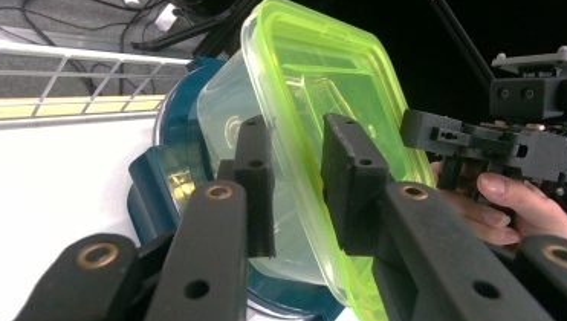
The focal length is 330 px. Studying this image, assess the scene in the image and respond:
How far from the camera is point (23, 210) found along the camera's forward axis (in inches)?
5.81

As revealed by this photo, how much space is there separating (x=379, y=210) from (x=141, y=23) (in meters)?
1.713

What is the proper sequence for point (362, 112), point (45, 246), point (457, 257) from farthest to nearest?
point (362, 112) > point (45, 246) > point (457, 257)

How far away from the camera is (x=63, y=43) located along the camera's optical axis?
1180 mm

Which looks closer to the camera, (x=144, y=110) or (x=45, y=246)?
(x=45, y=246)

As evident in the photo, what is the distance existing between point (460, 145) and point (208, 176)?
6.40 inches

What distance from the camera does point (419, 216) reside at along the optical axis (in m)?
0.065

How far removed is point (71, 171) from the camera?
6.71 inches

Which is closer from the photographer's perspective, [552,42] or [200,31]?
[552,42]

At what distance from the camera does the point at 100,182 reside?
0.586ft

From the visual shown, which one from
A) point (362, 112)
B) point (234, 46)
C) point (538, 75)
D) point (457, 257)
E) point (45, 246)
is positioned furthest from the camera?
point (234, 46)

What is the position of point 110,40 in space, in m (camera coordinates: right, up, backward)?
(-0.722, 0.502, -1.348)

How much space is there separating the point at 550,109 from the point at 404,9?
1074 mm

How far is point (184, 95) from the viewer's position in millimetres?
158

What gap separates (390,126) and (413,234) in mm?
162

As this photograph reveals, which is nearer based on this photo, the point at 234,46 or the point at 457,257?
the point at 457,257

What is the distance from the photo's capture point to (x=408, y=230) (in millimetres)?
62

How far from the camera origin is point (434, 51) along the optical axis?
113.6cm

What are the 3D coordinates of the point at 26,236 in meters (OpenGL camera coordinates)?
(-0.114, -0.034, -0.144)

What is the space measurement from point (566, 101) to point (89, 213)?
0.309 meters

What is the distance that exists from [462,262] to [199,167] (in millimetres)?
112

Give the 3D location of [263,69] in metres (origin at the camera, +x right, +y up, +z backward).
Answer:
(-0.007, 0.031, -0.112)

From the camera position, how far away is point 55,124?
176 mm
